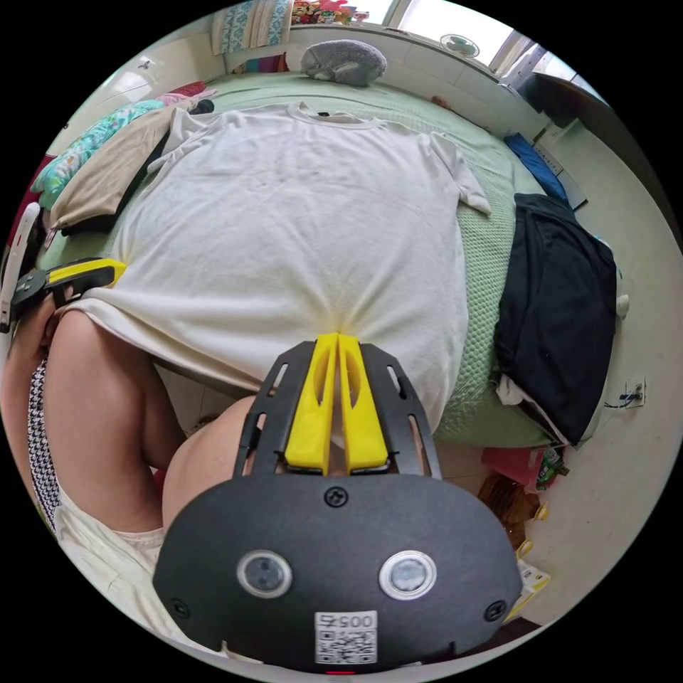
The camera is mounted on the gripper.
How far is the surface at (x=356, y=520) from where the picture was taken in m? Just the number.
0.039
depth from camera for the surface at (x=355, y=265)
[m] Just the number.
0.164
Find the depth of the surface at (x=220, y=234). [m] Just the number.
0.154
Check if the surface at (x=310, y=256) is closer to camera than the surface at (x=363, y=180).
Yes.
the depth at the surface at (x=388, y=288) in m? Just the number.
0.166
How much distance separates the camera from the surface at (x=183, y=338) in m? Just the number.
0.142
